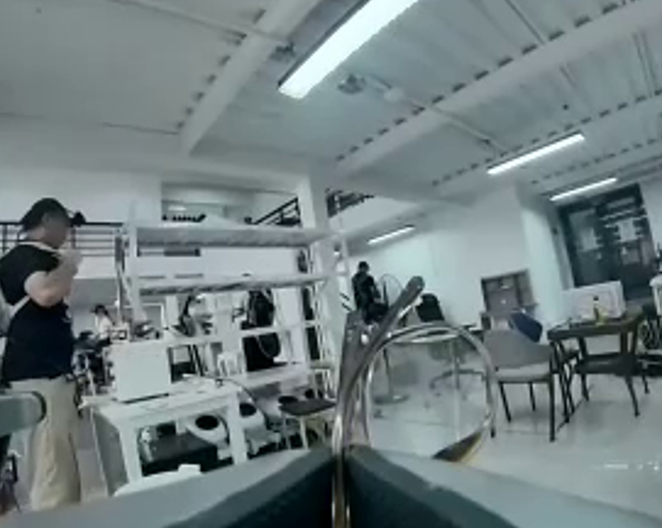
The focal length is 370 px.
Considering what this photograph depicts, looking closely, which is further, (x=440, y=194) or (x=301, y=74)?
(x=440, y=194)

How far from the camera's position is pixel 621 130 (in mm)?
3919

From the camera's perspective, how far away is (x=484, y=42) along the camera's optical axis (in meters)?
2.536

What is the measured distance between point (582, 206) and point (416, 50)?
3.626 m

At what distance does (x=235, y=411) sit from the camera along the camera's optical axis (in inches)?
65.06

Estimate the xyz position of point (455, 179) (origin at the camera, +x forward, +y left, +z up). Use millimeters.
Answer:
(4937, -1741, 1188)

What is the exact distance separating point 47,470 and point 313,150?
12.395 feet

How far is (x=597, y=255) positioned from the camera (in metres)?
4.370

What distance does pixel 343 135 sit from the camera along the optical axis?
3.890 metres

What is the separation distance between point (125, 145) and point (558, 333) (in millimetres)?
3817

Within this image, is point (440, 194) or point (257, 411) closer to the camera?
point (257, 411)

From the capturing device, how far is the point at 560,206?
186.24 inches

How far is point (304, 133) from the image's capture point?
371.6 centimetres

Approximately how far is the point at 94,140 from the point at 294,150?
2055mm

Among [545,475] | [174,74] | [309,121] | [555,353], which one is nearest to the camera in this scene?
[545,475]

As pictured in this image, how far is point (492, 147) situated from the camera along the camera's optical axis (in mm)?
4490

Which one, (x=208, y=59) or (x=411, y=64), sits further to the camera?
(x=411, y=64)

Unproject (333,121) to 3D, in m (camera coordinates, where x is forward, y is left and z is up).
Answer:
(3.539, -0.020, 1.426)

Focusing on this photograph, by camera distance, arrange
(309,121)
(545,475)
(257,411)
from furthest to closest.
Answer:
(309,121) > (257,411) > (545,475)

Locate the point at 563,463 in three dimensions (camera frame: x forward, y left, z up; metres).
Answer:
(1.699, -1.297, -1.117)

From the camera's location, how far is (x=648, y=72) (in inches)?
111.44

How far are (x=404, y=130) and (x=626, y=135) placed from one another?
10.599ft

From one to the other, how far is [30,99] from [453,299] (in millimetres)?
5143
